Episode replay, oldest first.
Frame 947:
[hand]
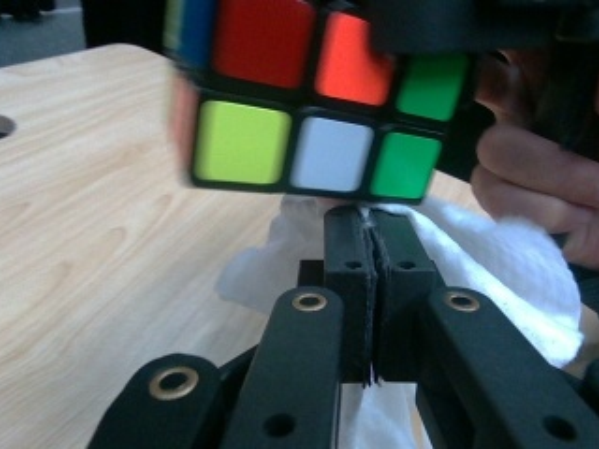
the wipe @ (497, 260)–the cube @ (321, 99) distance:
2.4 inches
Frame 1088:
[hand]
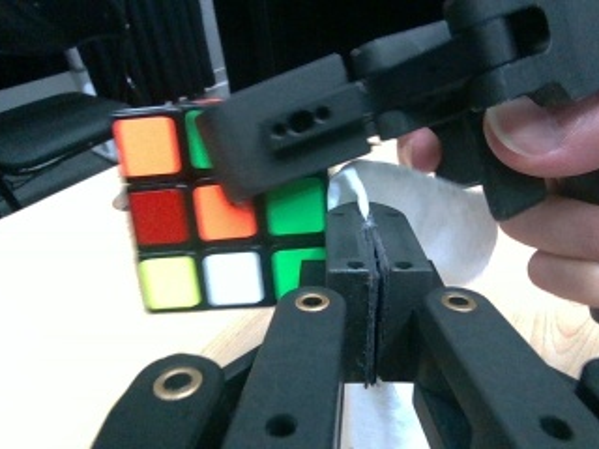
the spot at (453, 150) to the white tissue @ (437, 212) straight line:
0.8 inches
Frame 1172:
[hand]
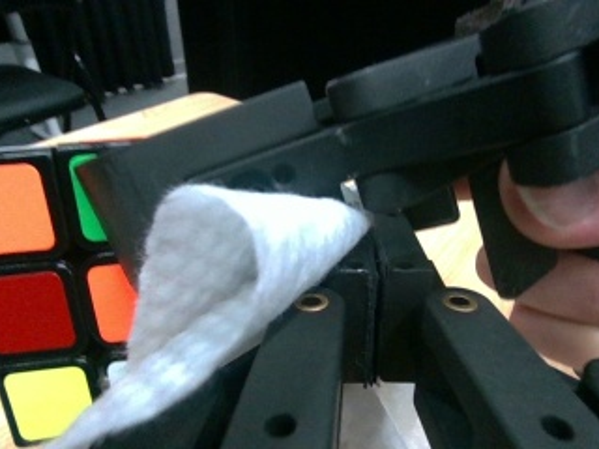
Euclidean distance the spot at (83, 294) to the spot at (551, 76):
2.6 inches
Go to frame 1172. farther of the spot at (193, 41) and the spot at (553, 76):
The spot at (193, 41)
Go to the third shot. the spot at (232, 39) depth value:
48.0 inches
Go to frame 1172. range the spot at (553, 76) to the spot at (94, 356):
2.8 inches
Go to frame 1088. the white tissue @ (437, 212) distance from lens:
5.1 inches
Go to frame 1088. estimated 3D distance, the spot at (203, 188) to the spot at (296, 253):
1.0 inches
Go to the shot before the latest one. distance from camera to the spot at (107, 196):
16.9 inches
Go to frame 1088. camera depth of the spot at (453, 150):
5.1 inches
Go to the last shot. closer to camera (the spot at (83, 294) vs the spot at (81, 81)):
The spot at (83, 294)
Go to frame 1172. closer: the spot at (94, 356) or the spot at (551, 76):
The spot at (551, 76)
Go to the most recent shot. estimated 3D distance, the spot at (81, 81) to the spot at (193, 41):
14.5 inches
